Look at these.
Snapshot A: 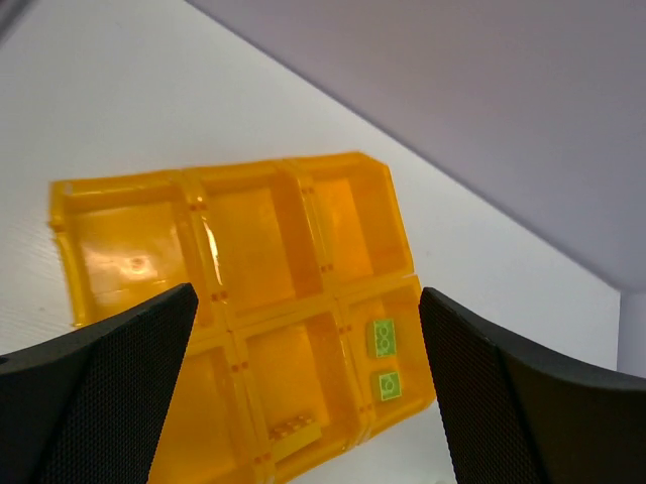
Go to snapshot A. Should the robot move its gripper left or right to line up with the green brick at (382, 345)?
right
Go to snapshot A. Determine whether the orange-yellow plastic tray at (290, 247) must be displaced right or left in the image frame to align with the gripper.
right
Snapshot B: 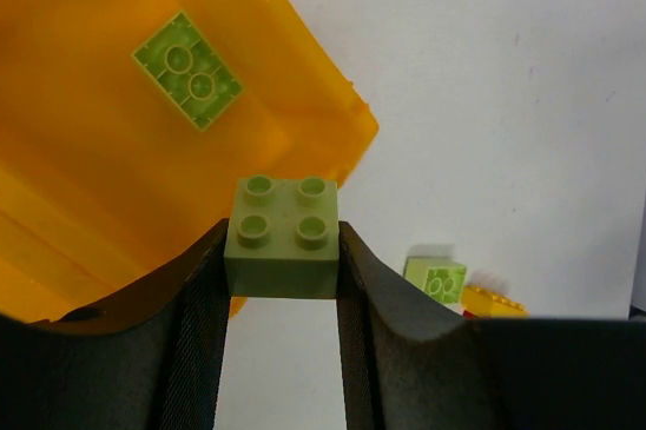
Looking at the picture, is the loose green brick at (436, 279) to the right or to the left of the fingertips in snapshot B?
right
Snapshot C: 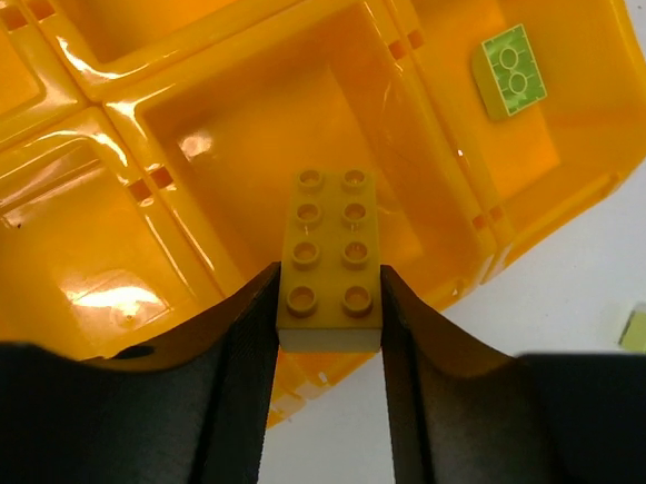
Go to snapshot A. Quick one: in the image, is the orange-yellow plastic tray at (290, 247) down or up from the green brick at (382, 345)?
up
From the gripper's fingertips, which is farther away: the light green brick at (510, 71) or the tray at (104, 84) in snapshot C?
light green brick
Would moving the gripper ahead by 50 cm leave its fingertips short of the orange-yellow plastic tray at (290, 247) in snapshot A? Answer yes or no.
No
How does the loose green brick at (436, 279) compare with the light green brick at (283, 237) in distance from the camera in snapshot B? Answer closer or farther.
farther
